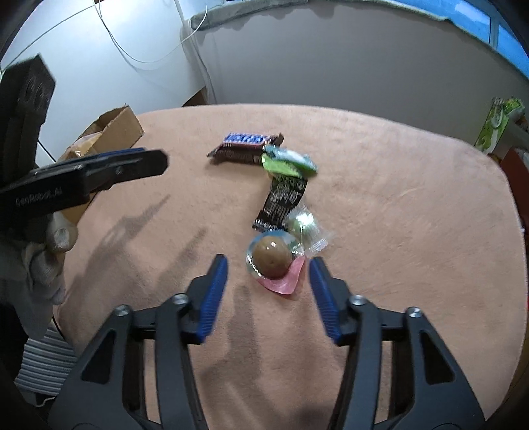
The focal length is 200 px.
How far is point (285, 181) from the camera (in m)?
0.16
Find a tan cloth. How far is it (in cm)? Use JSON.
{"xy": [397, 205], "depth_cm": 14.9}
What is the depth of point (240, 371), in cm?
10.3
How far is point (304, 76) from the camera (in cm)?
55.7
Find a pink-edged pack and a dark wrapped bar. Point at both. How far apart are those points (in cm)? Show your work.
Pink-edged pack: pixel (273, 260), depth ≈ 13.3 cm
Dark wrapped bar: pixel (283, 203), depth ≈ 15.5 cm
Difference in the image plane ≈ 3.9 cm
Depth difference = 15.5 − 13.3 = 2.2 cm
Total distance = √(difference in the image plane² + depth difference²) = √(3.9² + 2.2²) = 4.5 cm
